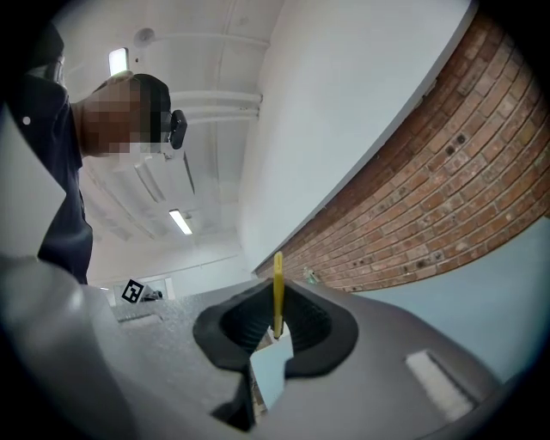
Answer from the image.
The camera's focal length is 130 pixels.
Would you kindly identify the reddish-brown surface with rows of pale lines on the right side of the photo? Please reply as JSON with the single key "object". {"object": "brick wall"}
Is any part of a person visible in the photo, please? Yes, there is.
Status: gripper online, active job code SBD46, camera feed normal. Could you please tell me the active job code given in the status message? SBD46
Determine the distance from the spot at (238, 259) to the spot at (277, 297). 4.0 meters
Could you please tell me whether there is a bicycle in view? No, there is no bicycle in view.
